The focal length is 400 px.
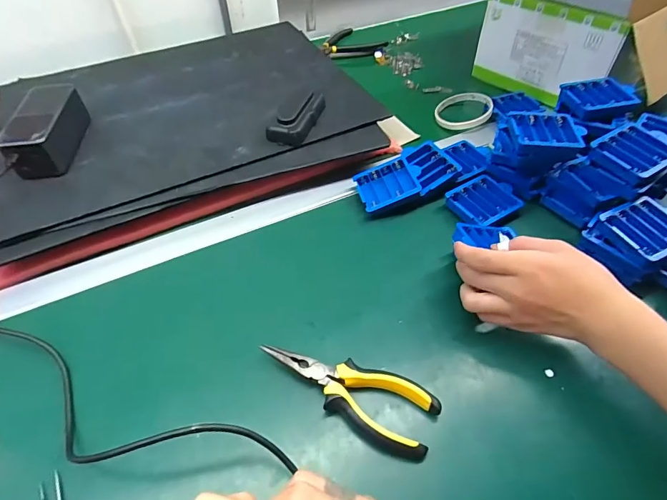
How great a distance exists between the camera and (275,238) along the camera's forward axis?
1.541 ft

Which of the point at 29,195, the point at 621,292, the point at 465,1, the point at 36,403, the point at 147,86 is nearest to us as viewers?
the point at 621,292

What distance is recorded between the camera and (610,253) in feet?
1.30

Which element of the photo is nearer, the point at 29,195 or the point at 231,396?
the point at 231,396

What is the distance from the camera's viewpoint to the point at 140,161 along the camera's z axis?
477 millimetres

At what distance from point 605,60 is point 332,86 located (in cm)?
36.2

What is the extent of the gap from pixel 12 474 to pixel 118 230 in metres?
0.24

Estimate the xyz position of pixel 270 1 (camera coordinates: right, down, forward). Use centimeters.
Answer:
(-15.6, -61.6, 99.0)

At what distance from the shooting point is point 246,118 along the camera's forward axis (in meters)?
0.53

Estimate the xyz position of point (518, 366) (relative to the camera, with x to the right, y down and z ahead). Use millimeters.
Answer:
(169, 106, 364)

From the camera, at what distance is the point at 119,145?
499 millimetres

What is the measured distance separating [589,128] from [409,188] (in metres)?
0.20

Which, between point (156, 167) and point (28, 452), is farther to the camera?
point (156, 167)

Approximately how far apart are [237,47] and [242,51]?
0.02 m

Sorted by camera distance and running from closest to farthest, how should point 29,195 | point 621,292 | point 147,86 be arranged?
point 621,292, point 29,195, point 147,86

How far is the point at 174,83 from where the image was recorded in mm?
593

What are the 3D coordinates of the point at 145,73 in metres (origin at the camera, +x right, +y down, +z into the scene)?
(-0.292, -0.275, 0.619)

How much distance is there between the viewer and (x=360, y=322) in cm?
39.6

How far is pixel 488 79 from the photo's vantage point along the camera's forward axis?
65.7 centimetres

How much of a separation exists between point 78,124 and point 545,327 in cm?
57.5

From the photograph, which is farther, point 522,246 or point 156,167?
point 156,167

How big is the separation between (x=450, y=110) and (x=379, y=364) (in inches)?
21.36

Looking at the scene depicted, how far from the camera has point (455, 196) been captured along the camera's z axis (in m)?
0.47
